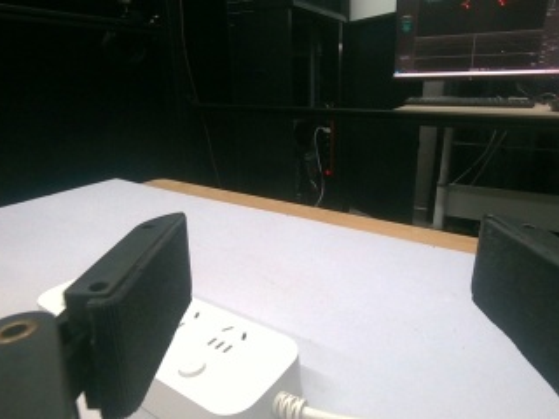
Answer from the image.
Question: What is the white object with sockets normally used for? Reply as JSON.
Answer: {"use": "supplying power to several electrical devices"}

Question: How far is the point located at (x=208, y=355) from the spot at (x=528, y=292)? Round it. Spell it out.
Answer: Nineteen centimetres.

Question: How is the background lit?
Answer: Very dimly

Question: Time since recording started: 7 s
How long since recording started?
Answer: 7 s

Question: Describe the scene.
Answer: Two black gripper fingers reach over a pale tabletop with a wood-coloured edge, and a white power strip lies near the left finger. The background is dark, with a monitor and a keyboard on another desk at the upper right.

